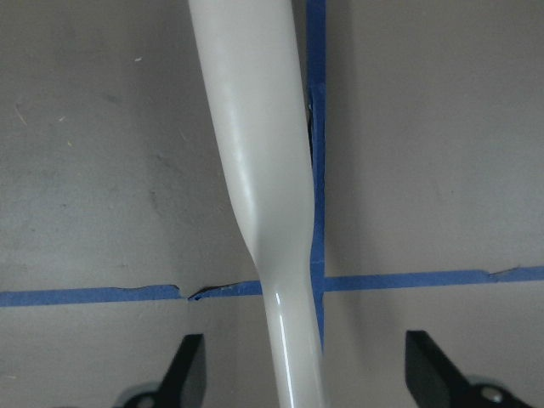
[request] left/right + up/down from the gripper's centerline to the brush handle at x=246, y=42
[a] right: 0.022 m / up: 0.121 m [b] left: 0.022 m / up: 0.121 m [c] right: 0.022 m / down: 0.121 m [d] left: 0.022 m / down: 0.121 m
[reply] b
